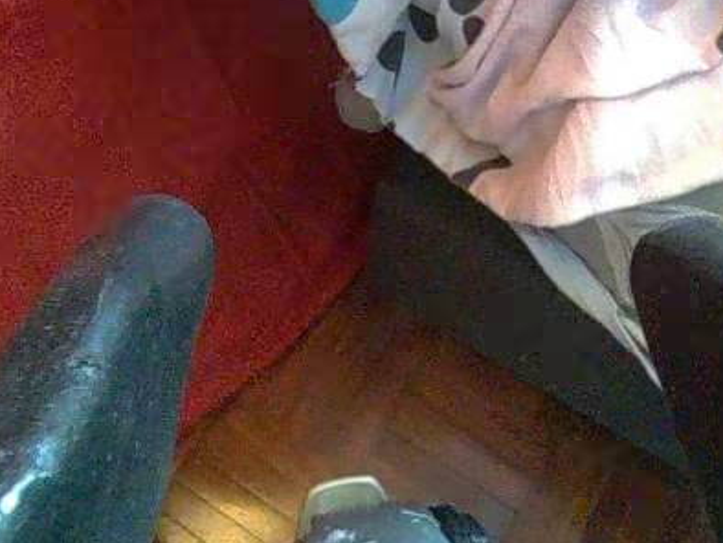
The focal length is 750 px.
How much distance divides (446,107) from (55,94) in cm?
16.3

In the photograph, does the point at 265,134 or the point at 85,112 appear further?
the point at 265,134

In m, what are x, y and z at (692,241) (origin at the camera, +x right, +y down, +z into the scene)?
(0.041, -0.004, 0.091)

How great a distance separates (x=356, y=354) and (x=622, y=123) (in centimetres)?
41.4

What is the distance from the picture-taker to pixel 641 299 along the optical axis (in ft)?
0.336

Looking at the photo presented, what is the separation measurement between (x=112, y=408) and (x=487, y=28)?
231 millimetres

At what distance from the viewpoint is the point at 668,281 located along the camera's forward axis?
0.093 m

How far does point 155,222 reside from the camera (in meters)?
0.089

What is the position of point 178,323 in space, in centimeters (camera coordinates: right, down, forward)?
(-2.0, 0.6, 8.4)

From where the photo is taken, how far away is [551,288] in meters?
0.423

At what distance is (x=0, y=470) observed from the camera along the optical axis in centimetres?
5.7

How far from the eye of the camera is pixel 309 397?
2.054 ft

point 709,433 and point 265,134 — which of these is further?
point 265,134

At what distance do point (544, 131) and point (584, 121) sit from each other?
0.065 feet

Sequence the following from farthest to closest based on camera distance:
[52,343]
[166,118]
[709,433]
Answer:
1. [166,118]
2. [709,433]
3. [52,343]

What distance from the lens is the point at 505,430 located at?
2.029 feet

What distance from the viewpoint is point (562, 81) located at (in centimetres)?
24.7
